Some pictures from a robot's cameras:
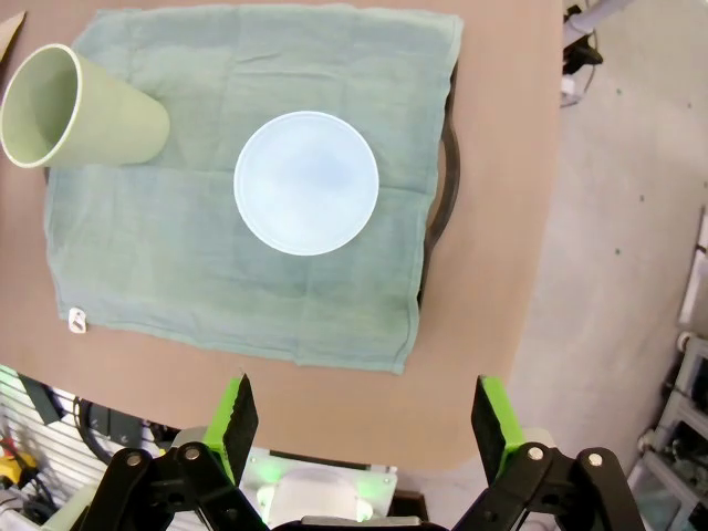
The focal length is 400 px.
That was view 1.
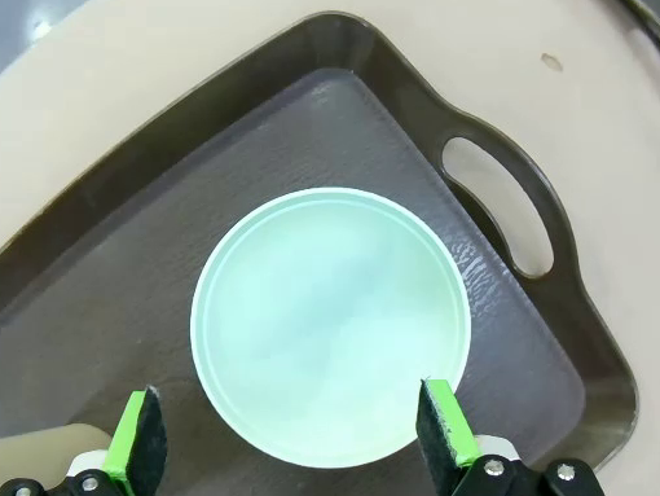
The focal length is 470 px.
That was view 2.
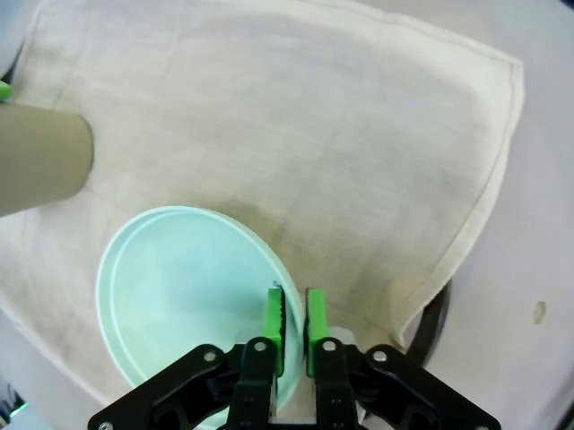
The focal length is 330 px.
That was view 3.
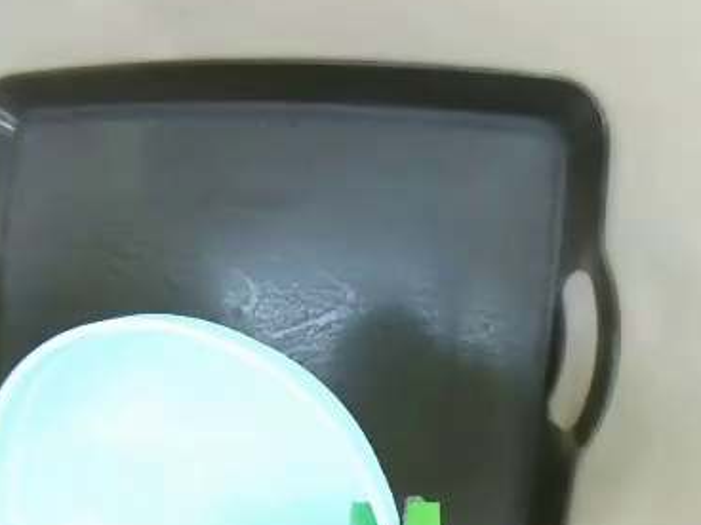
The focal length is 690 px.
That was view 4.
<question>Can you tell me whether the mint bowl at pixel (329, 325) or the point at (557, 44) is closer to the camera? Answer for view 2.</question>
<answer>mint bowl at pixel (329, 325)</answer>
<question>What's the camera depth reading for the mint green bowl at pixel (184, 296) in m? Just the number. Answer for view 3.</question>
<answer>0.168</answer>
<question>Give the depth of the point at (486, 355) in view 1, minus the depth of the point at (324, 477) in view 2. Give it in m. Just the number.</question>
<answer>0.168</answer>
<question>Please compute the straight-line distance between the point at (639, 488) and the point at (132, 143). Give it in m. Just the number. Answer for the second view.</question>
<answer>0.361</answer>
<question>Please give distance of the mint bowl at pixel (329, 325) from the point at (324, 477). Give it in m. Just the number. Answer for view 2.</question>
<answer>0.091</answer>
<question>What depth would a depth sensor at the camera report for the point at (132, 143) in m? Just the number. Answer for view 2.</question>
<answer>0.234</answer>
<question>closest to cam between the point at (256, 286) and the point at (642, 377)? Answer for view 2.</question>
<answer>point at (256, 286)</answer>
